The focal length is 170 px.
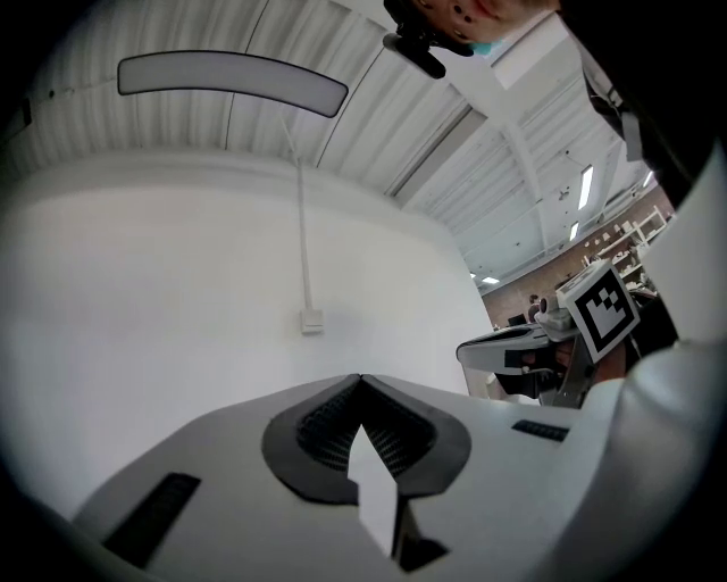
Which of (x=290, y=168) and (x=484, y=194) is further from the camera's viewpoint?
(x=484, y=194)

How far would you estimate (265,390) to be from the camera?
18.47 inches

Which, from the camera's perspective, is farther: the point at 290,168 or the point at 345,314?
the point at 290,168

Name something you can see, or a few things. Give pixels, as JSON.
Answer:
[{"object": "white wall", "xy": [170, 297]}]

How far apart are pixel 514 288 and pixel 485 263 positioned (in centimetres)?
192.0

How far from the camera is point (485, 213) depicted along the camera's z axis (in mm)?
1993

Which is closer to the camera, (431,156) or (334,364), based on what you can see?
(334,364)

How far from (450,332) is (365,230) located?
0.92 metres

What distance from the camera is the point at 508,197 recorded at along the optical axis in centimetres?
172.2

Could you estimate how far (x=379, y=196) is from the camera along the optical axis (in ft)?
4.78

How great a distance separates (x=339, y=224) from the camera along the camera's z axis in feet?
3.26

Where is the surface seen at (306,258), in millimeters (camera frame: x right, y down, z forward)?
(-256, -144, 770)

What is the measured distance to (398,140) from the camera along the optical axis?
1091 millimetres

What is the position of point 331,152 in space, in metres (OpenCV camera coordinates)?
(-0.230, -1.052, 1.104)

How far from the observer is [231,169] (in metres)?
0.76

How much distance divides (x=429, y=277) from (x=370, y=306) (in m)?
0.66

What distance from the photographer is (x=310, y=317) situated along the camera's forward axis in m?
0.61

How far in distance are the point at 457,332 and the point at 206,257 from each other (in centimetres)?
152.3
